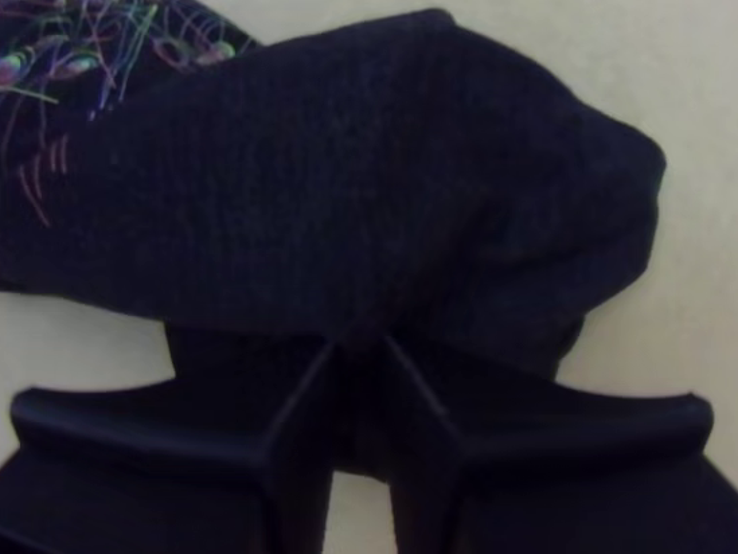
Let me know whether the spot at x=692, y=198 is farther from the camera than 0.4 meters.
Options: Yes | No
No
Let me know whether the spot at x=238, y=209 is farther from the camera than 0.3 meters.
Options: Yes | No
No
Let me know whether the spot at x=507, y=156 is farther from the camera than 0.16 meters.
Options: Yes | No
No
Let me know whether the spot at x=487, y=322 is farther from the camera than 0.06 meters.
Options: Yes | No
Yes
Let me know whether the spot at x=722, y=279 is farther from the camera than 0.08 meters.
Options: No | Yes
Yes
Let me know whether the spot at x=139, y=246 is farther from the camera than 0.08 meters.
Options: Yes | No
Yes
